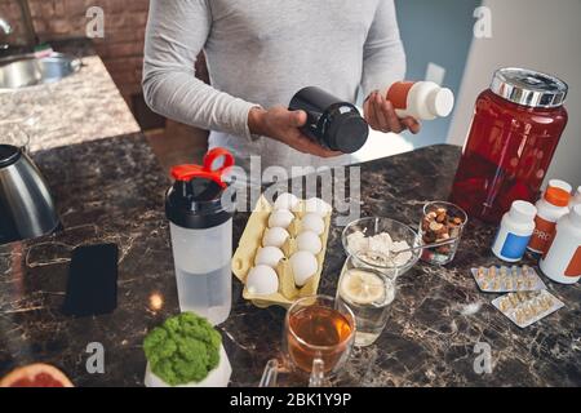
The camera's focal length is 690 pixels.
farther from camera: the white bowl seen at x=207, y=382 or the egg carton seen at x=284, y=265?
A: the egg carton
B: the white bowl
A: the egg carton
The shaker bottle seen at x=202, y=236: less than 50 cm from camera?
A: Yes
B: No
B: No
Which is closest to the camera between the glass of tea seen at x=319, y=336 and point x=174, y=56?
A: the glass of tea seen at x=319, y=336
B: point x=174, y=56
A: the glass of tea seen at x=319, y=336
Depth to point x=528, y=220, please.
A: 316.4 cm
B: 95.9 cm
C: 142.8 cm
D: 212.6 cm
B: 95.9 cm
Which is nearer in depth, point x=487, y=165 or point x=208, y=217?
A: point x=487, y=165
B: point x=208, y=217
B: point x=208, y=217
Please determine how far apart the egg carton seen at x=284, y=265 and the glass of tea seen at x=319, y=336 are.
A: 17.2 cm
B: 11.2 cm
B: 11.2 cm
